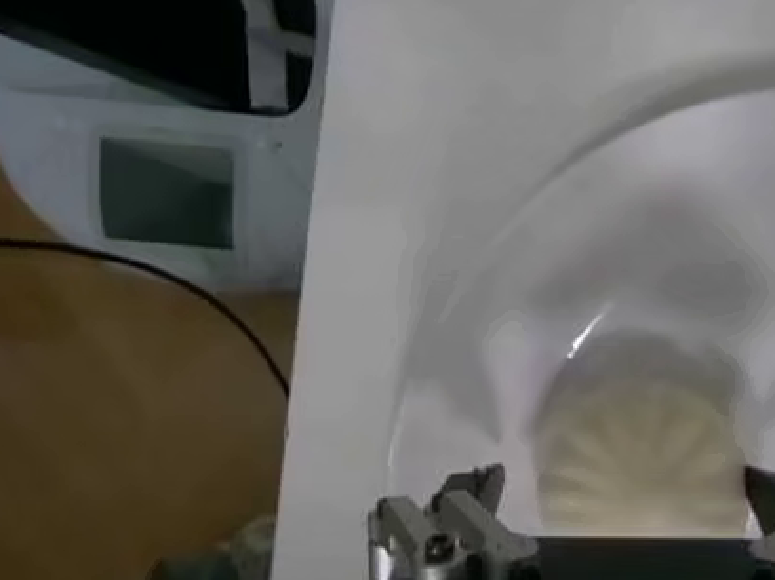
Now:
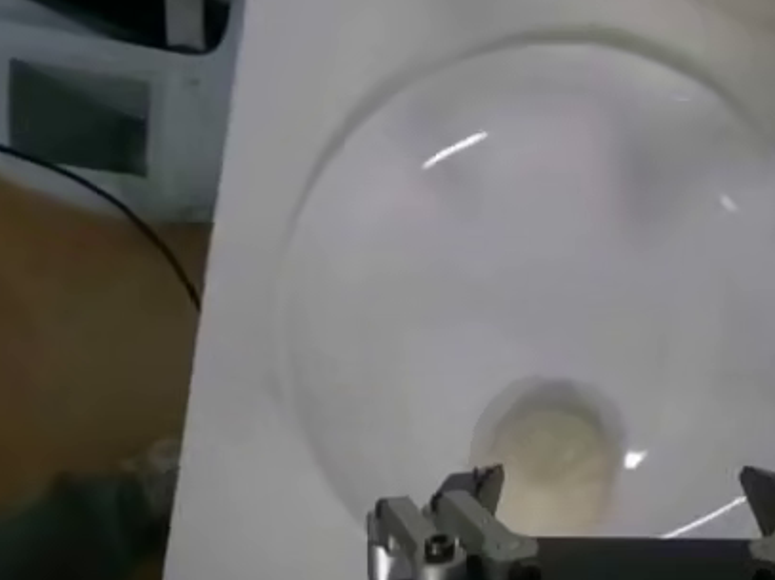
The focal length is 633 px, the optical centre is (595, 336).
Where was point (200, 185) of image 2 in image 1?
[288, 251]
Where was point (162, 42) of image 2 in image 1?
[246, 106]
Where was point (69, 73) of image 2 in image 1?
[155, 146]
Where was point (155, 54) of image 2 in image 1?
[238, 119]
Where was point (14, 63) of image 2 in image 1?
[103, 141]
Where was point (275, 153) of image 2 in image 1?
[374, 270]
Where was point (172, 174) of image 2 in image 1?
[258, 243]
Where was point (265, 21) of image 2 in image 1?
[356, 87]
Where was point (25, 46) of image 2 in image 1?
[112, 122]
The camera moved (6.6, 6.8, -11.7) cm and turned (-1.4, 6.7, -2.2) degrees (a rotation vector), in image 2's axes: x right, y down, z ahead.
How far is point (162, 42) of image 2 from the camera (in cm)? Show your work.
Match in image 1: (246, 106)
Lens distortion: small
With the camera's turn undone = (246, 106) rotated by (1.4, -6.7, 2.2) degrees = (149, 54)
Shift in x = 149 - 162 = -13 px
Pixels from centre = 149 - 595 = -446 px
Depth = (focal length · move right - pixels from centre · move ahead) / shift = (633 · 6.6 - (-446) · (-11.7)) / (-13) = (4177.8 - 5218.2) / (-13) = -1040.4 / (-13) = 80.0 cm
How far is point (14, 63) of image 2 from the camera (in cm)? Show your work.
Match in image 1: (103, 141)
Lens distortion: small
With the camera's turn undone = (103, 141) rotated by (1.4, -6.7, 2.2) degrees = (-24, 79)
Shift in x = -24 - 14 = -38 px
Pixels from centre = -24 - 595 = -619 px
Depth = (focal length · move right - pixels from centre · move ahead) / shift = (633 · 6.6 - (-619) · (-11.7)) / (-38) = (4177.8 - 7242.3) / (-38) = -3064.5 / (-38) = 80.6 cm
